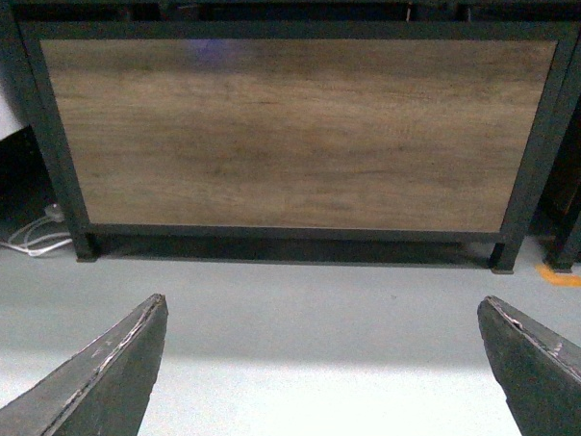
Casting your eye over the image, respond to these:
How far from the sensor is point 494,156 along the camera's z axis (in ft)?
2.495

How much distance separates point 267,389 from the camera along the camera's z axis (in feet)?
2.183

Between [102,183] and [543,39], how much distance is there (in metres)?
0.893

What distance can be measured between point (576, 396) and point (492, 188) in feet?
2.688

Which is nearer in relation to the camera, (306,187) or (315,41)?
(315,41)

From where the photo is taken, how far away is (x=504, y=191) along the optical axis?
0.802 metres

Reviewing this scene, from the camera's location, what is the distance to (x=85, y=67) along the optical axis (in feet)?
2.299

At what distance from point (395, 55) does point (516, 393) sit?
68.7 centimetres

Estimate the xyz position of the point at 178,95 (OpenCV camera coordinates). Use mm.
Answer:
(-210, -229, 720)

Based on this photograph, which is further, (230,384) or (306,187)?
(306,187)

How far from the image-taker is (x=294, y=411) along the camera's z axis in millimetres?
630

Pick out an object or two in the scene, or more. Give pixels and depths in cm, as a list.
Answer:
- wood panel (298, 133): 75.0 cm

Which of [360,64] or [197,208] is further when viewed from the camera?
[197,208]

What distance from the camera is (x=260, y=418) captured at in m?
0.620

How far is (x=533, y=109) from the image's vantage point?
28.34 inches

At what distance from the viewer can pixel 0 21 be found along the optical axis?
2.274 feet

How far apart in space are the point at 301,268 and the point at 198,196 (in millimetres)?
305

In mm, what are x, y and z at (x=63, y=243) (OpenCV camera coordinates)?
(-625, 69, 1044)
